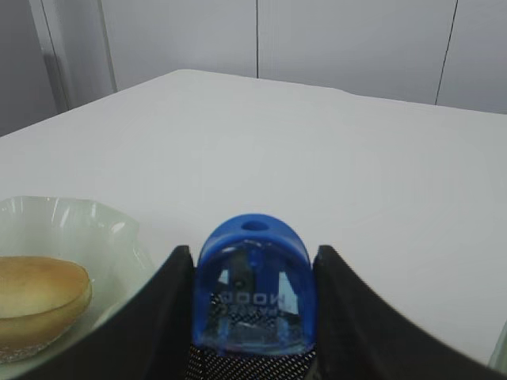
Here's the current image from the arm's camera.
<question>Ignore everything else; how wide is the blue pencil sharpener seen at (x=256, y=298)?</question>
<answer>3.2 centimeters</answer>
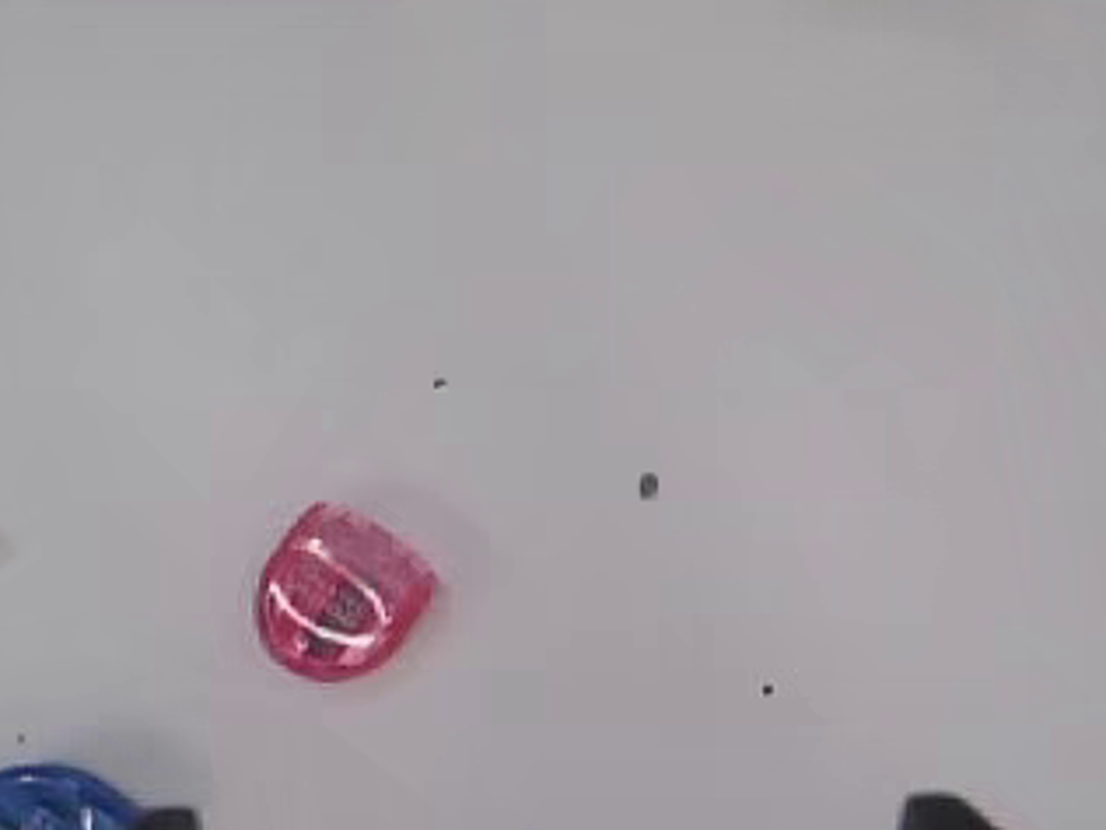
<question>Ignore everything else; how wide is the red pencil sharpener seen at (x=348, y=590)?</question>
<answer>3.6 centimeters</answer>
